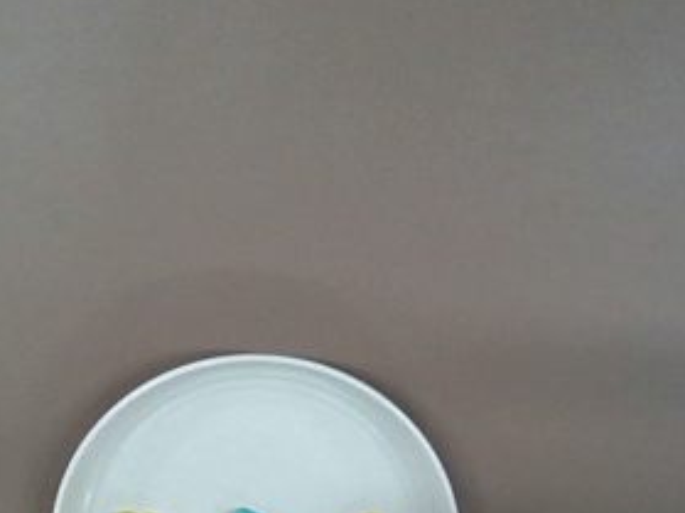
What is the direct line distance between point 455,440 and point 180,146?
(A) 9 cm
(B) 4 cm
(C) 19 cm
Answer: (C)
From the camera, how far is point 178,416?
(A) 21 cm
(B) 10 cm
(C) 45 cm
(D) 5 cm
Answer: (C)
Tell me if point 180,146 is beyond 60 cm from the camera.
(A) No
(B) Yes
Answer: (A)
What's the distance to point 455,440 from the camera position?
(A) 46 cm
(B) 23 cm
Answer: (A)
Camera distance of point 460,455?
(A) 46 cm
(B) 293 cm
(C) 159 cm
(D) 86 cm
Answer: (A)
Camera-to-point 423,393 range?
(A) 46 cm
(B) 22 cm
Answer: (A)
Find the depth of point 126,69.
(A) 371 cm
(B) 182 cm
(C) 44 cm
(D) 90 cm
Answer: (C)
